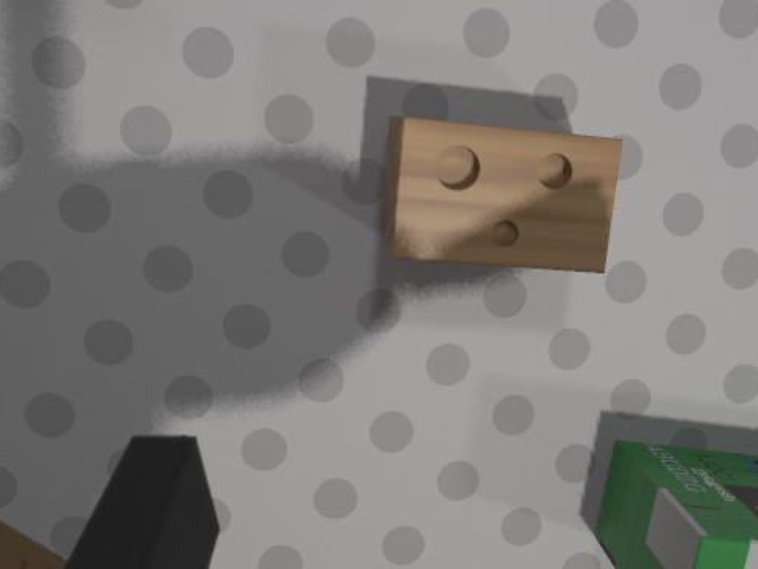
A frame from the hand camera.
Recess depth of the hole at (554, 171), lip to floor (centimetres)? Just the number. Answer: 0.7
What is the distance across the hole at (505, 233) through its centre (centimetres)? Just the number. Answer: 0.8
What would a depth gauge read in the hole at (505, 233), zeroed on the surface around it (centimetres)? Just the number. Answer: 0.3
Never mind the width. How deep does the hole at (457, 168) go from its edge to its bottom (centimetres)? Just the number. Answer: 0.7
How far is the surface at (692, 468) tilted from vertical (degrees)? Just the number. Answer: 0
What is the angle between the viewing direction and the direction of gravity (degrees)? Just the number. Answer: 12
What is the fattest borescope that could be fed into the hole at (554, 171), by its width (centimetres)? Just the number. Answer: 1.1
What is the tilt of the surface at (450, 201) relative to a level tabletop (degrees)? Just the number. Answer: 0
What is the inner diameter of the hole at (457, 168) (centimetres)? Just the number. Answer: 1.3
